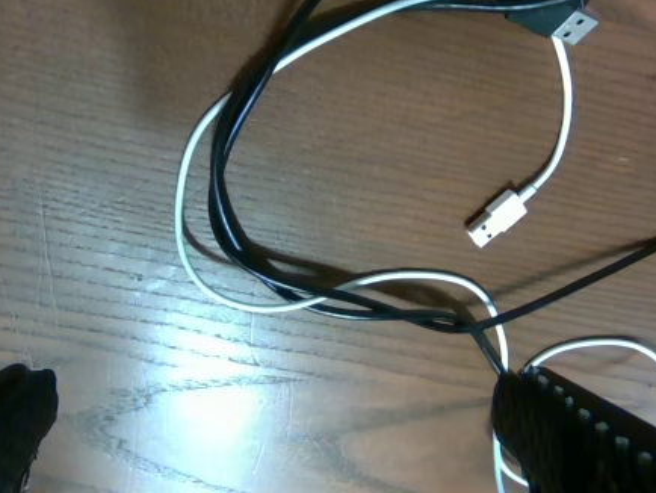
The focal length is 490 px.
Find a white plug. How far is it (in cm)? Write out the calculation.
Location: (505, 210)
Edge pixels: (472, 239), (520, 198)
Size in pixels = sqrt((520 - 472)^2 + (239 - 198)^2) = 63 px
True size ≈ 2.7 cm
Distance = focal length * true size / size in pixels = 490 * 2.7 / 63 = 21.0 cm
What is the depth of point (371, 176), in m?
0.204
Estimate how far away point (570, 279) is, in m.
0.236
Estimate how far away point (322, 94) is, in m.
0.191
